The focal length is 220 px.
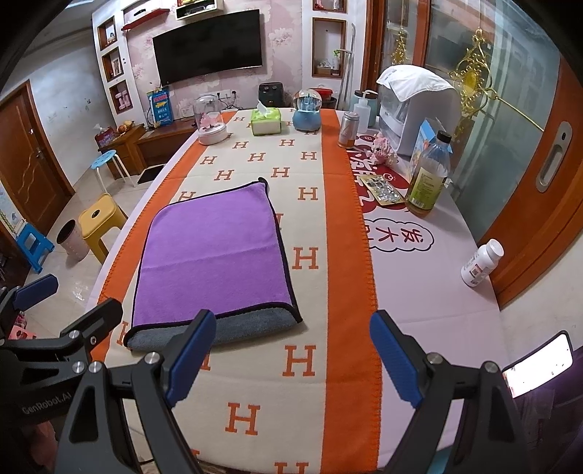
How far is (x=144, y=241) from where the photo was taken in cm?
41.8

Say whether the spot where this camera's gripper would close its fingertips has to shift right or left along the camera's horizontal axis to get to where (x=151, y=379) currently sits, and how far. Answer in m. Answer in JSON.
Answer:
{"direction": "left", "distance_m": 0.053}

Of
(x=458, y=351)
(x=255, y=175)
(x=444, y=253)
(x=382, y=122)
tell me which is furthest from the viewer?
(x=382, y=122)

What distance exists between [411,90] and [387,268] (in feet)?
1.596

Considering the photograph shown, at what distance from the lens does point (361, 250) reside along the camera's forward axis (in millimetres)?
398

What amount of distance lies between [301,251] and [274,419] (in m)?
0.280

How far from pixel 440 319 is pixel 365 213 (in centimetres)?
26.7

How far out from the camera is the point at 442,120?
455mm

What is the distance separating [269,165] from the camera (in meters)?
0.566

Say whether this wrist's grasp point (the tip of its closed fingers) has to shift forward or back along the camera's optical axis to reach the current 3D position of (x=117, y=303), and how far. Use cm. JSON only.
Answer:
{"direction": "back", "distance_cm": 1.8}

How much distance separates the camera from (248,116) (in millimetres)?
819

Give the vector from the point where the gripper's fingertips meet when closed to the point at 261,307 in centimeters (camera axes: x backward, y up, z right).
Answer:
(-18.3, -4.5, -4.7)

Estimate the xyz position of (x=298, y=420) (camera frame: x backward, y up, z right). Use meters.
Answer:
(-0.234, -0.224, 0.007)

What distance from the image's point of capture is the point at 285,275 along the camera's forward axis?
0.365 m

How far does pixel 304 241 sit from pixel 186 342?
1.113 feet

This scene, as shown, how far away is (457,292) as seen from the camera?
1.110ft

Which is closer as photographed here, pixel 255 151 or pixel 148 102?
pixel 255 151

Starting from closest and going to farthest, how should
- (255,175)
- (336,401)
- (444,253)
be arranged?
(336,401) → (444,253) → (255,175)

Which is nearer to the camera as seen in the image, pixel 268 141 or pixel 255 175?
pixel 255 175

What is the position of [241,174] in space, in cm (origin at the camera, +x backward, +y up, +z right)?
(-54.6, 20.0, -13.2)

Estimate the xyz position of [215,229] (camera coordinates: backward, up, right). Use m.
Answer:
(-0.425, 0.042, -0.153)

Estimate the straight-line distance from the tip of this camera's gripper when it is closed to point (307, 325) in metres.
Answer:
0.203

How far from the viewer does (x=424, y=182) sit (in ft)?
1.275

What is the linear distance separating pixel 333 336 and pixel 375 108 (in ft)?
2.639

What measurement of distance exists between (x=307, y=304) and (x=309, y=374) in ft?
0.354

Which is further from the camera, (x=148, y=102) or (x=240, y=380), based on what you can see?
(x=148, y=102)

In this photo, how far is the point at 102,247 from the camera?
1.214 m
